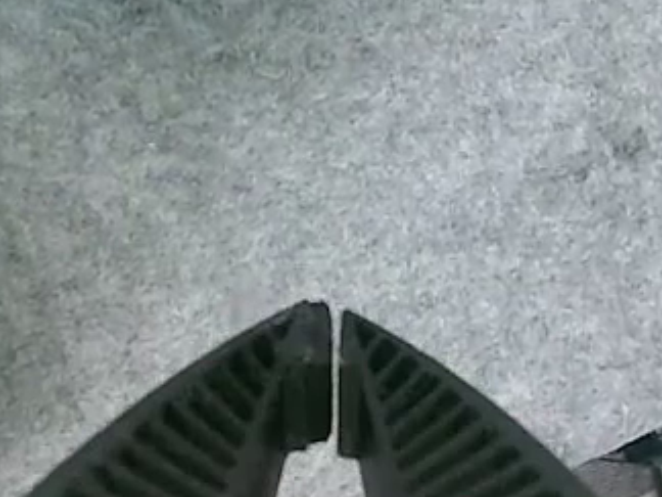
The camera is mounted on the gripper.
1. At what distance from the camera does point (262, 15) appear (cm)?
27.1 cm
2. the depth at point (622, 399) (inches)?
12.8 in
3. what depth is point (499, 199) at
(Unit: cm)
29.9 cm
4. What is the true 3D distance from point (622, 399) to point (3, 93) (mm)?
227 mm
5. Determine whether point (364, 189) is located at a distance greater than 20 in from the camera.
no
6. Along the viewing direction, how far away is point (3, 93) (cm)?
26.1 cm
